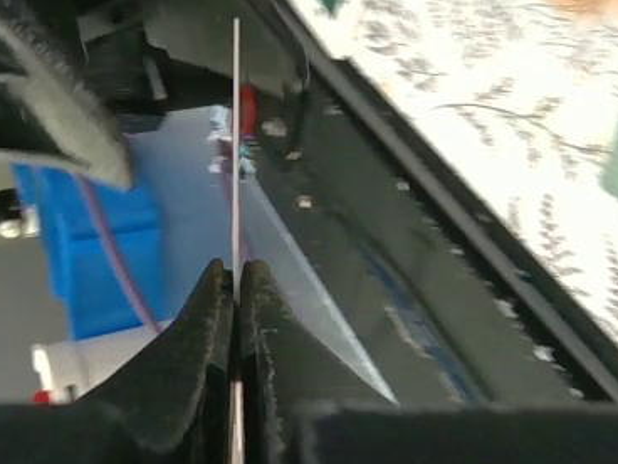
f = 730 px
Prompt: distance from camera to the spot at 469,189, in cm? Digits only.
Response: 34.8

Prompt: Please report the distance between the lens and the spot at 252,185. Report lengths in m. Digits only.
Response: 0.568

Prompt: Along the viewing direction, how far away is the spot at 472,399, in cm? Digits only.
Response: 37.3

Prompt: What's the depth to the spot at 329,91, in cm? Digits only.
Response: 44.1

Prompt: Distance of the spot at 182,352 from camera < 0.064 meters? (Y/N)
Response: N

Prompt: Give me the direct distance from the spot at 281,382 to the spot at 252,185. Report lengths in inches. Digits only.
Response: 19.3

